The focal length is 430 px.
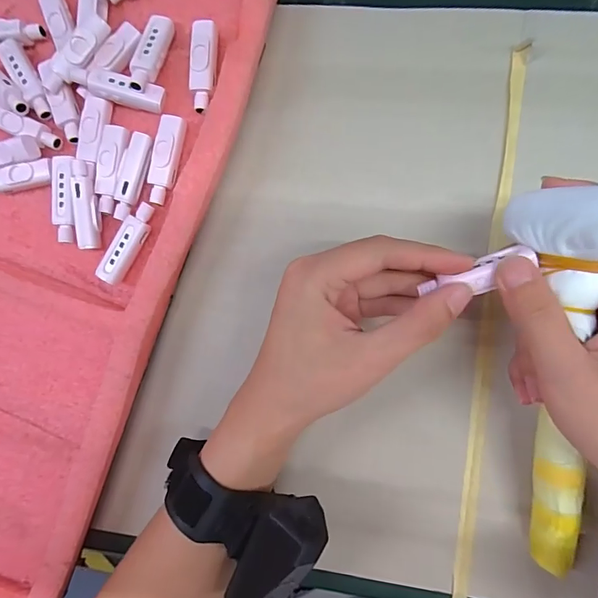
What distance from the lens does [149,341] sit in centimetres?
27.7

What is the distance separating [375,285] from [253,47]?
165 mm

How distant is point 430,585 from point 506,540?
0.180 ft

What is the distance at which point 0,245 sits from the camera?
11.84 inches

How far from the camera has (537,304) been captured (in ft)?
0.63

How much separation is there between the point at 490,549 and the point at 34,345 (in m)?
0.33

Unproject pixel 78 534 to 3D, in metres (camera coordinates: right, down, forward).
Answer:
(-0.136, 0.146, 0.268)

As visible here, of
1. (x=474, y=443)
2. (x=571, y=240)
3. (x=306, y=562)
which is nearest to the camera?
(x=571, y=240)

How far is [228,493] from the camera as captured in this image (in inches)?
9.15

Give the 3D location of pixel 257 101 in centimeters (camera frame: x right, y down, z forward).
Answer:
(-2.8, -13.5, 29.4)

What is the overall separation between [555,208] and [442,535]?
0.21 m

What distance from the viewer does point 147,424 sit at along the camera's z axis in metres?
0.30

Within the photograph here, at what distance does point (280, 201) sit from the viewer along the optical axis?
291mm

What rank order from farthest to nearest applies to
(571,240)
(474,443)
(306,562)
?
(474,443) > (306,562) > (571,240)

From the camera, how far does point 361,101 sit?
11.55 inches

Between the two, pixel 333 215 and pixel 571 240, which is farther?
pixel 333 215

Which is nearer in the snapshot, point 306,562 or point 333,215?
point 306,562

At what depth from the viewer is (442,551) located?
27.1 cm

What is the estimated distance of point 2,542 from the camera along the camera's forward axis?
0.953ft

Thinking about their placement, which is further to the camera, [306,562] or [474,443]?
[474,443]

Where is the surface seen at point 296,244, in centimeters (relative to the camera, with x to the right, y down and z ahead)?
(-0.2, -3.7, 28.9)

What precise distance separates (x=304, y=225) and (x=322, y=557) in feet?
0.70

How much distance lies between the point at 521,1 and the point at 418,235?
6.44 inches
